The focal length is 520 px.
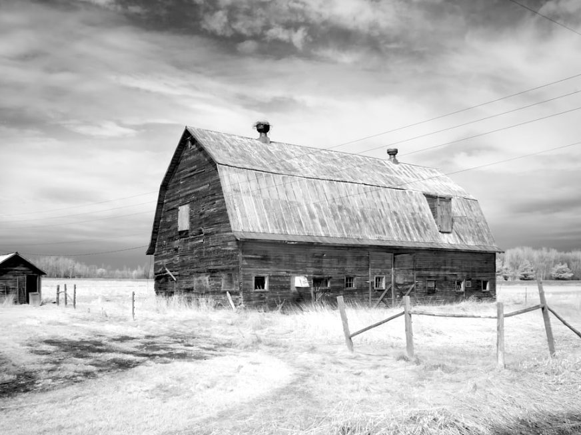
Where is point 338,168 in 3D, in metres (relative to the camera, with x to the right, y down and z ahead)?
(2.63, -2.68, 28.69)

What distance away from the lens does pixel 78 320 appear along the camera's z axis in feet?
64.2

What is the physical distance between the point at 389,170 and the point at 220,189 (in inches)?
512

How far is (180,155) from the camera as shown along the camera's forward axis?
2588 centimetres

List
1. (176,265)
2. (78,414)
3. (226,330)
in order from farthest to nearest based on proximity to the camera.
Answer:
1. (176,265)
2. (226,330)
3. (78,414)

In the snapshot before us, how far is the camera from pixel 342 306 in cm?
1265

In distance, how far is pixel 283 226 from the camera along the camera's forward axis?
2318 cm

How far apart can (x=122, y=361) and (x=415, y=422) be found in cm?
697

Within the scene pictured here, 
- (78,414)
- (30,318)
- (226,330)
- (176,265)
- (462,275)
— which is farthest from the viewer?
(462,275)

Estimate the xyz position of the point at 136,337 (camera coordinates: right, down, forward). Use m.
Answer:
(-4.52, 3.53, 15.14)

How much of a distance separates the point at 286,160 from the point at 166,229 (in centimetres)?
719

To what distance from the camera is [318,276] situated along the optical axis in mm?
23938

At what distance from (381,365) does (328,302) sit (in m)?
13.2

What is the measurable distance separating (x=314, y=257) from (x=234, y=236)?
4.20m

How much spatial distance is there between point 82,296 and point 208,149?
22.7m

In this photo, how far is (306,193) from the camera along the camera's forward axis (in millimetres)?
25363

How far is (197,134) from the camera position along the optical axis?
80.6ft

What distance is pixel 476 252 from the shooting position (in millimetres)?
31311

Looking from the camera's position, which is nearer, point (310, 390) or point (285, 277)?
point (310, 390)

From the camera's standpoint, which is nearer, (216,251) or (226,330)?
(226,330)

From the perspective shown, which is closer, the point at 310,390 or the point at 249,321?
the point at 310,390

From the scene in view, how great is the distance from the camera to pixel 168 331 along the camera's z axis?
16660 mm

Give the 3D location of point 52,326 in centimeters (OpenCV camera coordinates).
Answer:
(-792, 365, 1710)
